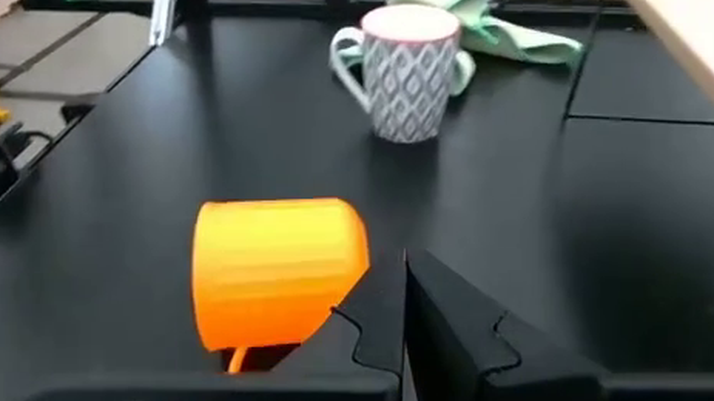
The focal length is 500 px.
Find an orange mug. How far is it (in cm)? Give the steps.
Location: (276, 270)
Opposite edges: (277, 201), (283, 344)
Size in the image = √((283 - 277)² + (344 - 201)²) = 143 px
True size ≈ 7.9 cm
Depth = focal length × true size / size in the image = 500 × 7.9 / 143 = 27.6 cm
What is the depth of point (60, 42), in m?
2.86
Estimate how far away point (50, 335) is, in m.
0.32
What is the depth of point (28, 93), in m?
2.40
